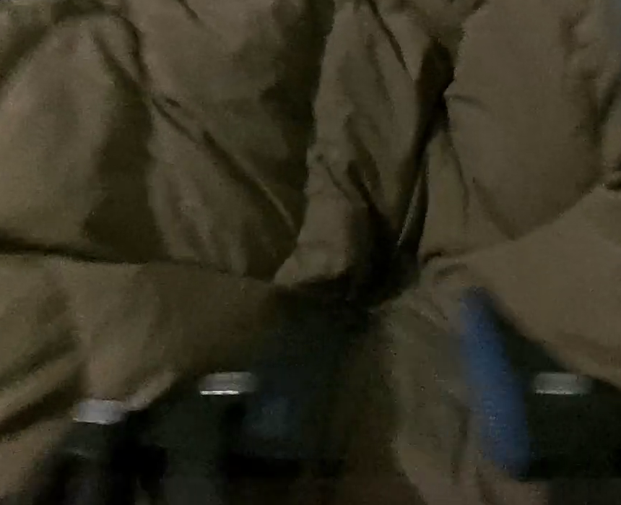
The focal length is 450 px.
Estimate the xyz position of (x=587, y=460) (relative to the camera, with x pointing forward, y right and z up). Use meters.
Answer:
(0.055, 0.041, -0.035)

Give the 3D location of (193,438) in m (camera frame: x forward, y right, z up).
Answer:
(0.070, -0.021, -0.032)

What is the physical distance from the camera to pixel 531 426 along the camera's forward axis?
0.214 feet

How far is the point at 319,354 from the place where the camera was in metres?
0.095

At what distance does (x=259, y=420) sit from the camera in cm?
7.5

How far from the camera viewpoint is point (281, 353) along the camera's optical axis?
0.094 m

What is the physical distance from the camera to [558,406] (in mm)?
68

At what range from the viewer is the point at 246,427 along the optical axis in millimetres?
73

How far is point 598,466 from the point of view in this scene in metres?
0.054

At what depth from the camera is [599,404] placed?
0.065 m

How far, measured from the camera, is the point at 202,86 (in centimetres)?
14.5

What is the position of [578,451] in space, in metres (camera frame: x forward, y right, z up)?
(0.057, 0.041, -0.034)

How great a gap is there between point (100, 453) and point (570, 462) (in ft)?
0.245
